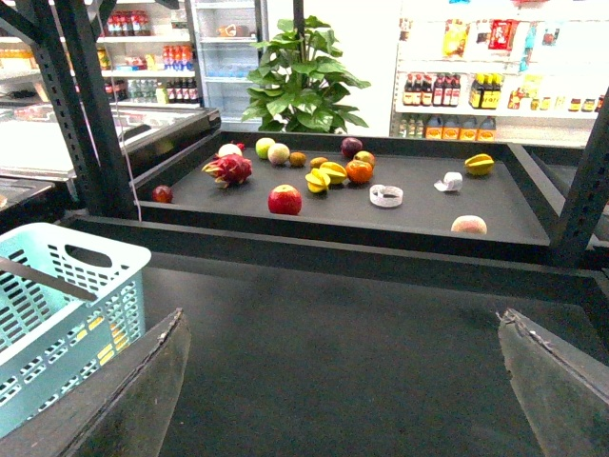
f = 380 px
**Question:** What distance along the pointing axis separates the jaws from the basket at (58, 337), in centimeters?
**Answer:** 22.9 cm

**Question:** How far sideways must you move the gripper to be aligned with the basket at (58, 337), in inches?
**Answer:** left by 11.2 in

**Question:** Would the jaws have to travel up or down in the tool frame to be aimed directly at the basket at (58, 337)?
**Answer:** down

